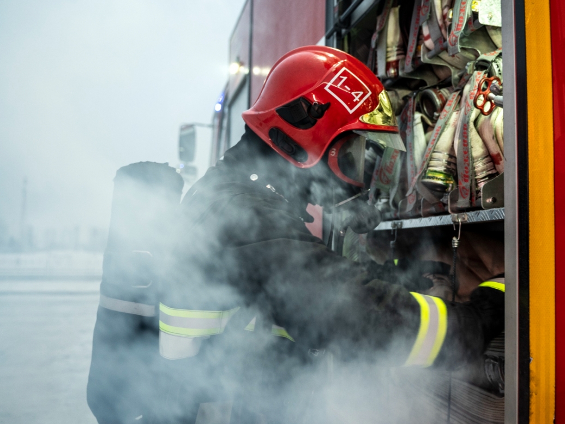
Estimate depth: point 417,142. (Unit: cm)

It's roughly 158.1 cm from the lens.

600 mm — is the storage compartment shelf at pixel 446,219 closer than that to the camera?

no

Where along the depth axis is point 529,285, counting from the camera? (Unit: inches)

31.5 in or so.

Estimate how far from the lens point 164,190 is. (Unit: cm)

It's 132.7 cm away.

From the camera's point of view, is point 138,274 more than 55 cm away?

yes

